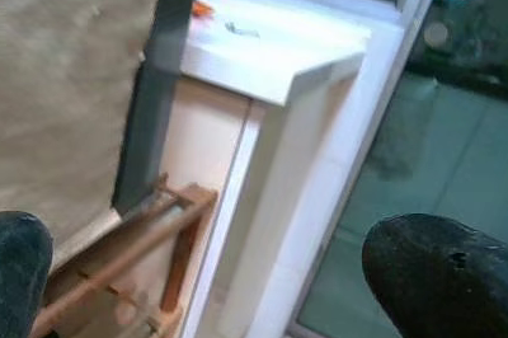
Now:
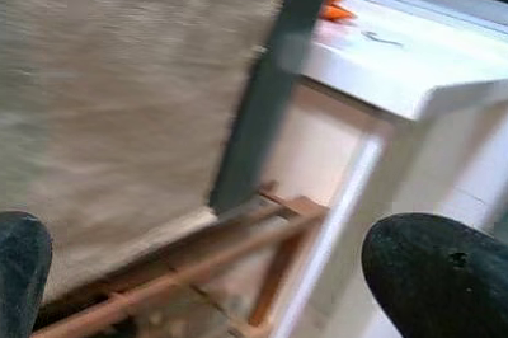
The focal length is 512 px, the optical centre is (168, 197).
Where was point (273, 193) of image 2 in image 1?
[167, 186]
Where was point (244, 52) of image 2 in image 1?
[129, 62]
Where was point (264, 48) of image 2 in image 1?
[144, 56]
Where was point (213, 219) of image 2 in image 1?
[118, 220]
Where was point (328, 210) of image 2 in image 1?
[218, 193]
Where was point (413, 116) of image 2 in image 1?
[282, 102]
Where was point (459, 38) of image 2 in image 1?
[302, 22]
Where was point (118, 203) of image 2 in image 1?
hidden
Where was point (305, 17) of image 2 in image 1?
[176, 22]
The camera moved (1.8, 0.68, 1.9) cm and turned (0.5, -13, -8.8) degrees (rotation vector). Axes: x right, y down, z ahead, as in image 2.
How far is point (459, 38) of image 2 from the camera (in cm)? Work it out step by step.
In image 1: (302, 22)
Lens distortion: small
Corrected for the turn = (302, 22) rotated by (-0.5, 13, 8.8) degrees = (464, 44)
Disparity in y = 44 - 38 = 6 px, too small to triangulate
Estimated depth ≈ 88.8 cm
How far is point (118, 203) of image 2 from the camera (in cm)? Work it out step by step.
In image 1: hidden, so can't triangulate
Estimated depth ≈ 31.3 cm
